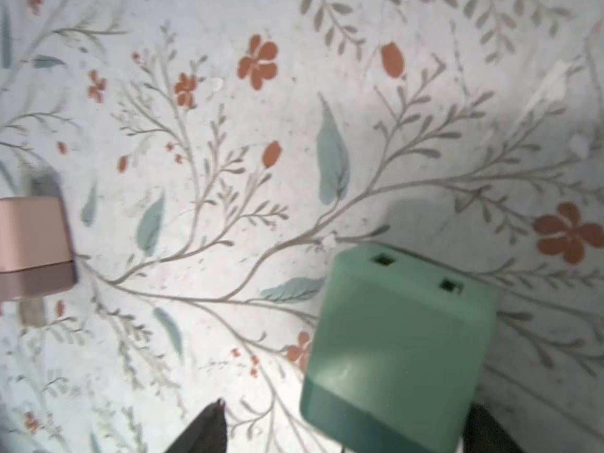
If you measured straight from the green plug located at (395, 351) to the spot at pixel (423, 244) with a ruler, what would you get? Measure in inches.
Approx. 1.3 inches
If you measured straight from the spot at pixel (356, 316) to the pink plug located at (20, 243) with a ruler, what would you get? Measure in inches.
Approx. 6.9 inches
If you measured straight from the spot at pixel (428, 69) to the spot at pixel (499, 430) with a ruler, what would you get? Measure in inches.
Approx. 3.4 inches
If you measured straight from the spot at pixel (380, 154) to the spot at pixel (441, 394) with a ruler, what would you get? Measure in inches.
Approx. 2.4 inches
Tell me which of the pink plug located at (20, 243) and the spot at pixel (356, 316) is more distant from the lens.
The pink plug located at (20, 243)
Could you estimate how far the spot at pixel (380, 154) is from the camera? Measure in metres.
Approx. 0.102 metres
